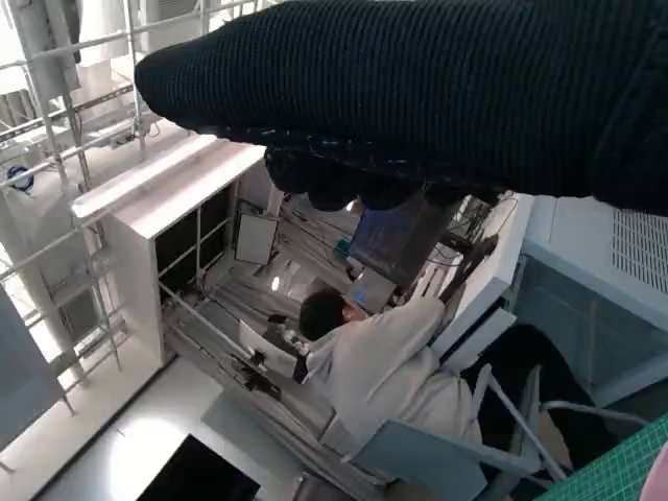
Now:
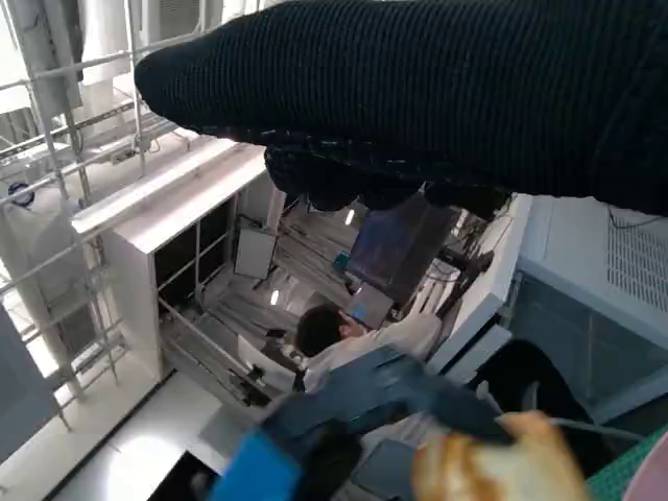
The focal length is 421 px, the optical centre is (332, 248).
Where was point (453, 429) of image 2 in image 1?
moved
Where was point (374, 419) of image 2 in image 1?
moved
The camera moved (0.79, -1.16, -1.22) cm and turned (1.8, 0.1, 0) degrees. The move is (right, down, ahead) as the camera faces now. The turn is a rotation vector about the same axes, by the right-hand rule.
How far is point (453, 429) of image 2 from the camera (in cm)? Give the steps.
Match in image 1: it moved, so can't triangulate
Estimated depth ≈ 20.1 cm
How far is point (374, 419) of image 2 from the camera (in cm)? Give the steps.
Match in image 1: it moved, so can't triangulate
Estimated depth ≈ 21.8 cm
